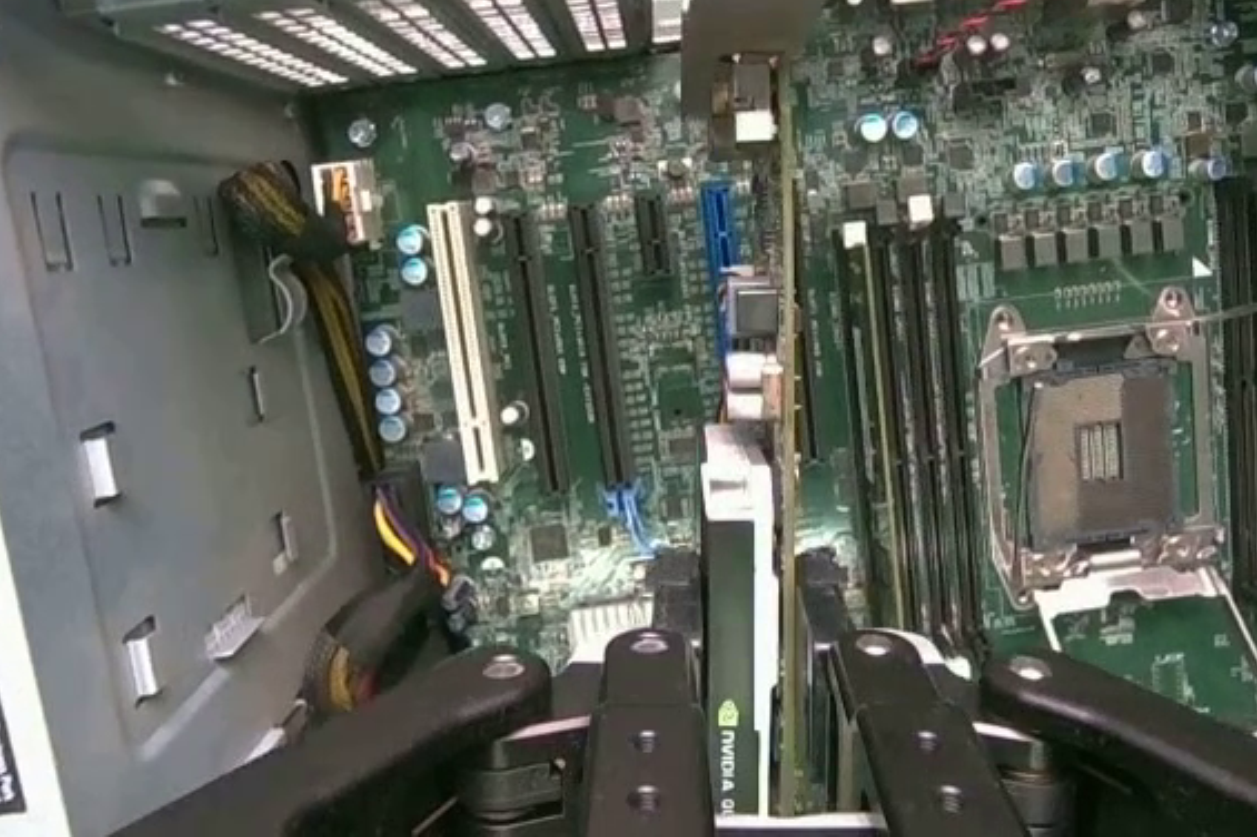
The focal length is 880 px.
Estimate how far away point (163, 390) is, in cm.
18.4
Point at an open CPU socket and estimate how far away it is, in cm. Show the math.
Pixel: (1097, 450)
Opposite edges: (1088, 328), (1110, 595)
Size in the image = √((1110 - 1088)² + (595 - 328)²) = 268 px
True size ≈ 8.8 cm
Distance = focal length × true size / size in the image = 880 × 8.8 / 268 = 28.9 cm
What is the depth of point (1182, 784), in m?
0.082
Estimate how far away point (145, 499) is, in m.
0.173
